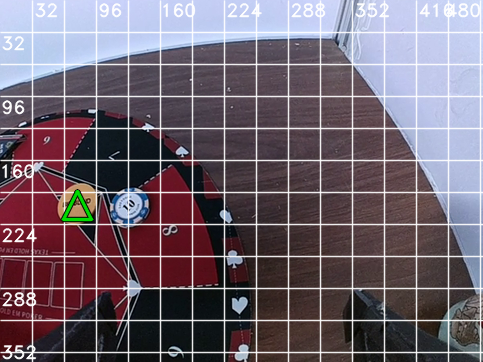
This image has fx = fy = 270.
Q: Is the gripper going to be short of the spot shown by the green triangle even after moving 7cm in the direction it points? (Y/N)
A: Y
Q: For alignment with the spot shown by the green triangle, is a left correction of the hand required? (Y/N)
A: Y
